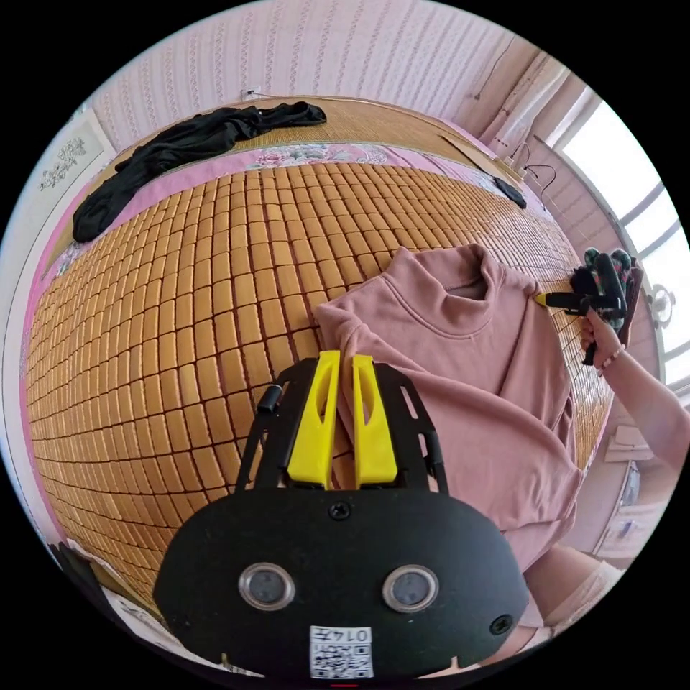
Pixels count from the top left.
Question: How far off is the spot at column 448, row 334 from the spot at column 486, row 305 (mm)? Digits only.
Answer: 60

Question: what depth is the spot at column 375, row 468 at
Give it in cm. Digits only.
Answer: 6.2

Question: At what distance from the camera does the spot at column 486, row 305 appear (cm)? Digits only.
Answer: 18.0

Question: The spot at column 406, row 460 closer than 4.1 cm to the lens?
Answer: no

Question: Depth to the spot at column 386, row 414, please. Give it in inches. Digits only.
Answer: 3.2

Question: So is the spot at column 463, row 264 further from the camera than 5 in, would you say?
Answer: yes

